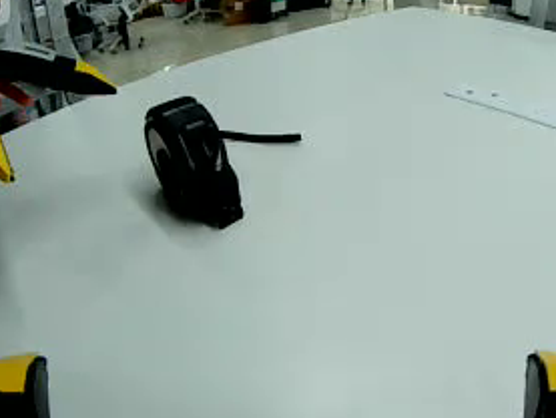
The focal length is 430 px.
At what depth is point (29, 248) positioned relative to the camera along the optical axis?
324mm

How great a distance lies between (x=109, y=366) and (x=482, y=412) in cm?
20.6

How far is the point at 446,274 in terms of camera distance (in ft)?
0.86

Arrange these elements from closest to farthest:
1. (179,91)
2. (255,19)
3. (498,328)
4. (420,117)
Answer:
(498,328) < (420,117) < (179,91) < (255,19)

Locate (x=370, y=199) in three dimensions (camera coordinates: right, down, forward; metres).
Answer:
(0.075, -0.007, 0.340)

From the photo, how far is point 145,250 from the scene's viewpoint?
314 millimetres

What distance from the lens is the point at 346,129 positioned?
0.45 meters

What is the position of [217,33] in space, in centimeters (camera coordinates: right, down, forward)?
(-65.0, -184.4, 418.4)

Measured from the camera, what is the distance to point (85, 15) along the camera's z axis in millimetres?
3819

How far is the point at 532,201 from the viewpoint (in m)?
0.31

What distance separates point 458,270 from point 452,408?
10.5 cm

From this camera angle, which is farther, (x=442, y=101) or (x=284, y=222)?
(x=442, y=101)

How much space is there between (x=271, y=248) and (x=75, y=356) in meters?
0.15

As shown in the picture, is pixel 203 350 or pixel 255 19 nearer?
pixel 203 350

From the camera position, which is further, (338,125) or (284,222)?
(338,125)

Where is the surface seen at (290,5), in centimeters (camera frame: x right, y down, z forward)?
(13.4, -241.8, 464.2)

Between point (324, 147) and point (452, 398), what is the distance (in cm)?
28.3

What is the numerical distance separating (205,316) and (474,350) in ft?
0.53

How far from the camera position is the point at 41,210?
1.222ft

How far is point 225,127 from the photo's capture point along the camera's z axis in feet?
1.59

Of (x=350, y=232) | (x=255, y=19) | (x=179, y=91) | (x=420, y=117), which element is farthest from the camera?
(x=255, y=19)

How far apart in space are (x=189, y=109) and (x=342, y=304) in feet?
0.61

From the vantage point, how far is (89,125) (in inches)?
21.10
